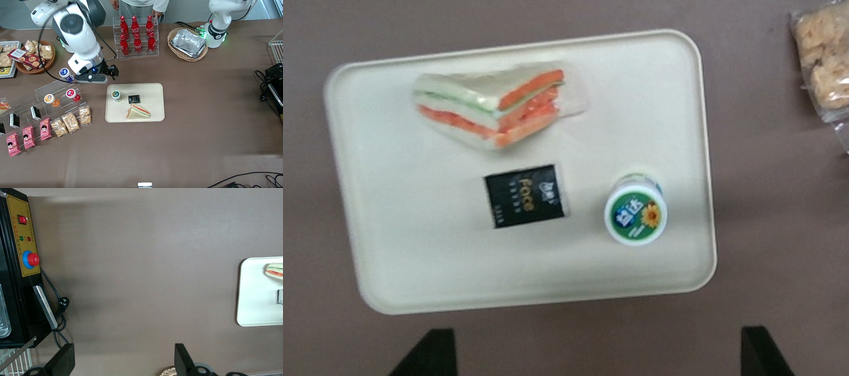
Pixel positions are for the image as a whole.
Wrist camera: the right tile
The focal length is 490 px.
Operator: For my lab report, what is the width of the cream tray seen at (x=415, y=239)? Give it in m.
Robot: 0.268 m
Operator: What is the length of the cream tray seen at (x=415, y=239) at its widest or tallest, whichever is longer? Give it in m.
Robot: 0.385 m
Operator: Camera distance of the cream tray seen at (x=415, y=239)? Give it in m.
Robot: 0.513 m
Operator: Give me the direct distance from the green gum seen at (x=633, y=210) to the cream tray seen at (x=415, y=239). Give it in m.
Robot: 0.252 m
